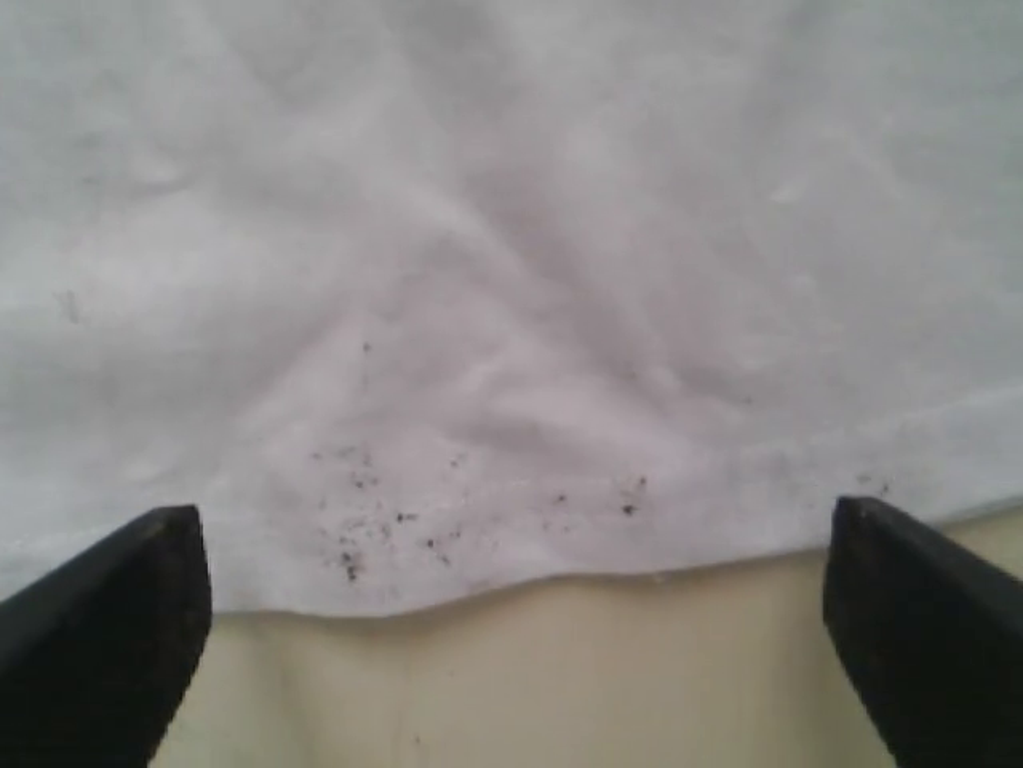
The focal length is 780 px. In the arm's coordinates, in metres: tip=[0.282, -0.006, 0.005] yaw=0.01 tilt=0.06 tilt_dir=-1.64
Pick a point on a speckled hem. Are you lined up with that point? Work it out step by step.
Speckled hem: pixel (481, 560)
Spot straight below the gripper: (518, 497)
Error right in the picture ≈ -0.006 m
Error up in the picture ≈ -0.011 m
Picture right, in the arm's axes = (cos(yaw), sin(yaw)) = (cos(0.01), sin(0.01)) = (1.000, 0.010)
Picture up, in the arm's axes = (-sin(yaw), cos(yaw)) = (-0.010, 1.000)
Move = error right × picture right + error up × picture up = -0.006 × (1.000, 0.010) + (-0.011) × (-0.010, 1.000) = (-0.006, -0.011) m
Target = tip + move = (0.282, -0.006) + (-0.006, -0.011) = (0.276, -0.017) m
Distance to move = √((-0.006)² + (-0.011)²) = 0.013 m
Lined up (within 0.02 m)? 0.013 < 0.02, so yes
